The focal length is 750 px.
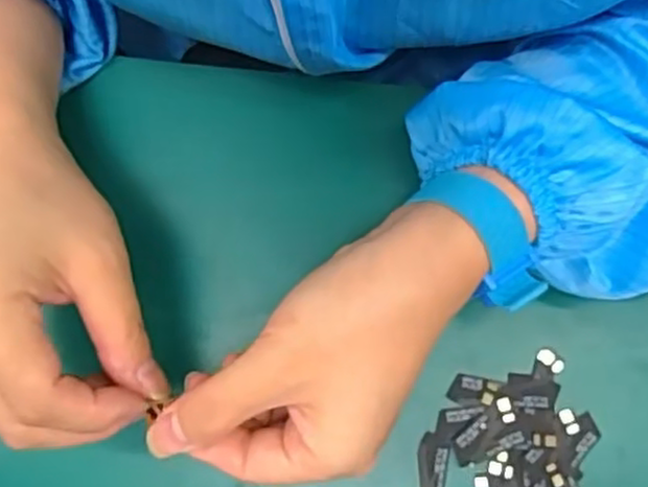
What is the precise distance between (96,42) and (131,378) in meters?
0.181

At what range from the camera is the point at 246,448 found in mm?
298

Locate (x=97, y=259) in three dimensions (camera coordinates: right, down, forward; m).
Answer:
(-0.086, 0.006, 0.294)

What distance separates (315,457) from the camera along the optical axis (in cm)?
28.2

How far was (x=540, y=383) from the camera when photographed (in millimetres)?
353

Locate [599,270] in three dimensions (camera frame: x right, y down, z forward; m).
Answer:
(0.118, 0.011, 0.314)

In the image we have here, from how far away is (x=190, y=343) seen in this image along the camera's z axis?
39.3 cm

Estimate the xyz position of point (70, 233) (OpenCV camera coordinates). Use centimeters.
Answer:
(-9.5, -0.4, 28.9)

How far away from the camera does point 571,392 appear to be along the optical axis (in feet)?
1.151

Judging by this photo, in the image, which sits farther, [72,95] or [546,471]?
[72,95]

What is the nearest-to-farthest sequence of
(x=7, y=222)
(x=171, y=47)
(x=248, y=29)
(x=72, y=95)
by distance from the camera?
(x=7, y=222) < (x=248, y=29) < (x=72, y=95) < (x=171, y=47)

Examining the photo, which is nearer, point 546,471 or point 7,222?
point 7,222

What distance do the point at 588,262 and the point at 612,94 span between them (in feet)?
0.237

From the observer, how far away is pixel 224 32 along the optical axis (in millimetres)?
330

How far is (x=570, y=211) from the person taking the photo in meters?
0.294

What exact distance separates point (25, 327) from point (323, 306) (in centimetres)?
10.4

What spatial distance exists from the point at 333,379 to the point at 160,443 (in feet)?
0.245

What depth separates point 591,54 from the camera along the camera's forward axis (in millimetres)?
315

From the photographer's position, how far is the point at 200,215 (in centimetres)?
40.8

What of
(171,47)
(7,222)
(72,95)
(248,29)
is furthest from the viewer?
(171,47)

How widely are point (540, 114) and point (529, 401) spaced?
0.140 m

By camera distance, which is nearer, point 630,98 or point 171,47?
point 630,98

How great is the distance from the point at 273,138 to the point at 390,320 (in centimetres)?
17.4
